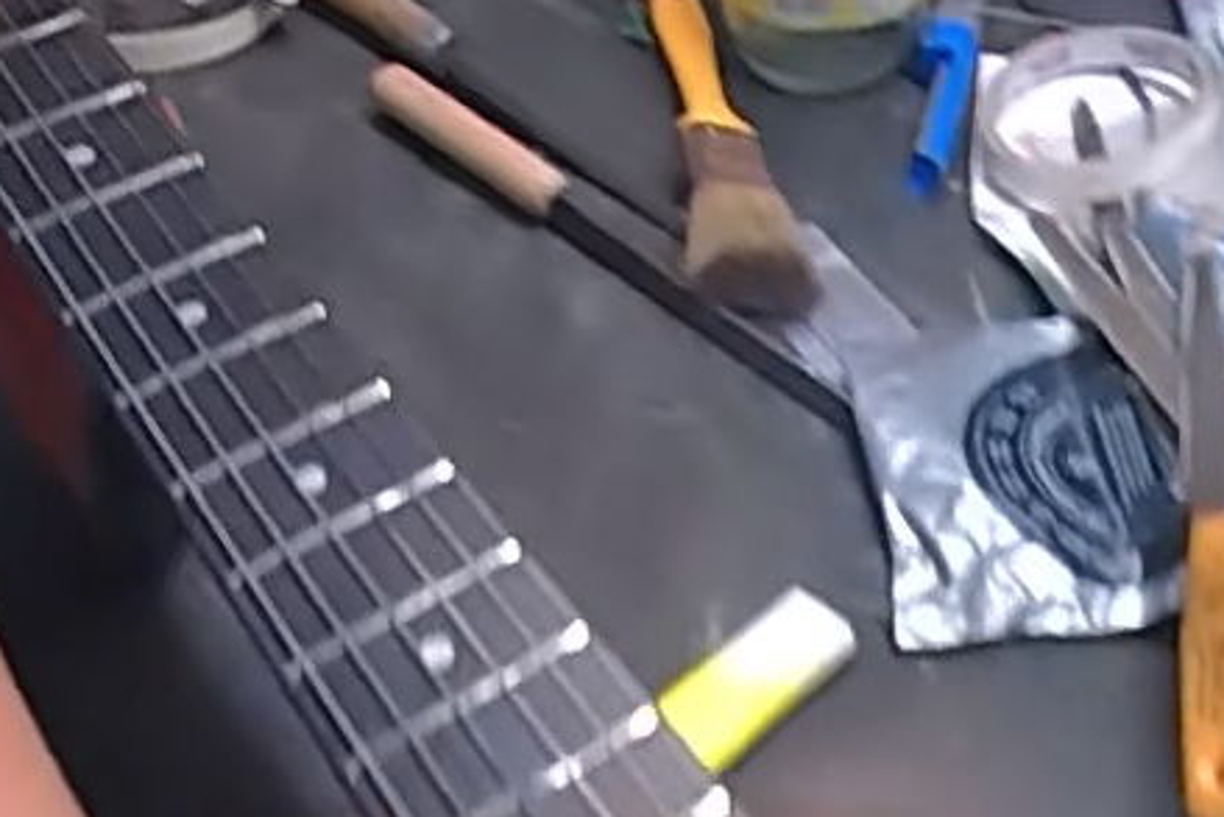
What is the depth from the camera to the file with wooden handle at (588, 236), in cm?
50.4
